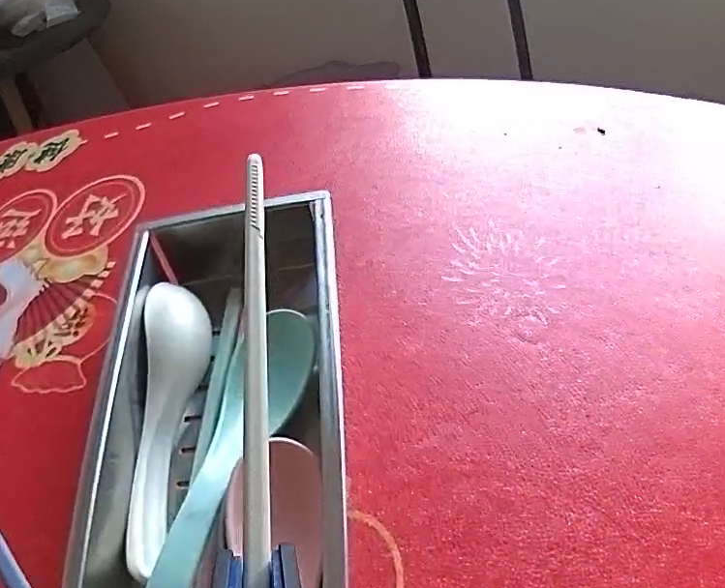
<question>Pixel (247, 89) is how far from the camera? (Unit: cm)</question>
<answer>Approx. 119.1 cm.</answer>
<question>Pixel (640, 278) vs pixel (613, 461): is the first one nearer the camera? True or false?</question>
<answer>False.</answer>
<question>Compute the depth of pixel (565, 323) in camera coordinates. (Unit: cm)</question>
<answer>Approx. 26.8 cm.</answer>
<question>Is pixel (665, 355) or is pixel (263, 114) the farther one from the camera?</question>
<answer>Pixel (263, 114).</answer>
